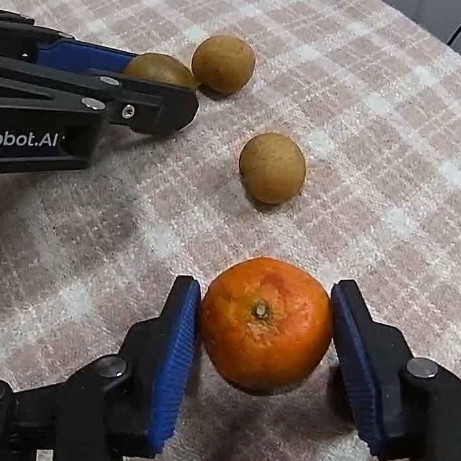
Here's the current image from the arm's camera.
Prompt: Determine whether the small orange fruit near x=267, y=313 is wider than 2.1 centimetres.
Response: yep

Prompt: From the camera, how far is the small orange fruit near x=267, y=313? Report lengths in cm. No need to be exact. Spell it out.
Response: ten centimetres

